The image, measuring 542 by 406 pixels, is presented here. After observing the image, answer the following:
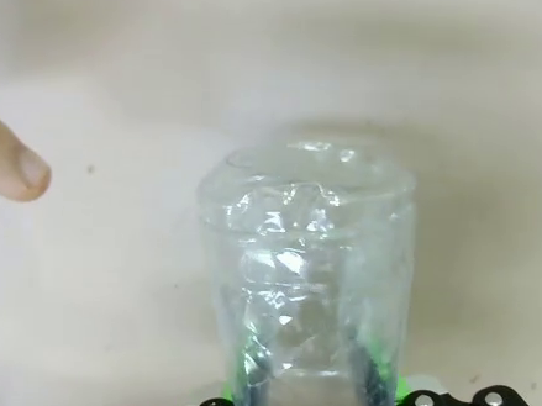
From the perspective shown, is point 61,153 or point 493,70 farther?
point 61,153

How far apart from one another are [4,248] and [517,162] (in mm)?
234

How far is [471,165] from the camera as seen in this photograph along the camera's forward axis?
6.36 inches

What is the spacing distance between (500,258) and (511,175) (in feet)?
0.11

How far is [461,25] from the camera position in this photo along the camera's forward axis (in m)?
0.15

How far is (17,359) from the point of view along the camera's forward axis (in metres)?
0.21

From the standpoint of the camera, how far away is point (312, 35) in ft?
0.53

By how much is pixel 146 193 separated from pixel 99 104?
0.04 metres

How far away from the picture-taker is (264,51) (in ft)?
0.54

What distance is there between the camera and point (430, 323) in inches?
6.95

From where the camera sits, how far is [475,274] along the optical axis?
0.17 meters

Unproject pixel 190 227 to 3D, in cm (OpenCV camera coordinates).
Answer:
(-3.3, 1.0, 18.1)

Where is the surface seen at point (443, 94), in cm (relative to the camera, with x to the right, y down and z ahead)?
(6.4, -4.2, 15.8)

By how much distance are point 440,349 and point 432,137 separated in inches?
3.56

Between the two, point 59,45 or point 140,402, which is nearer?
point 59,45

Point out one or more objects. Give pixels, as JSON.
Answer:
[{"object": "crumpled clear bottle", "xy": [308, 265]}]

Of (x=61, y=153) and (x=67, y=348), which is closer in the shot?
(x=61, y=153)

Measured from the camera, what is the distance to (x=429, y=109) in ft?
0.52
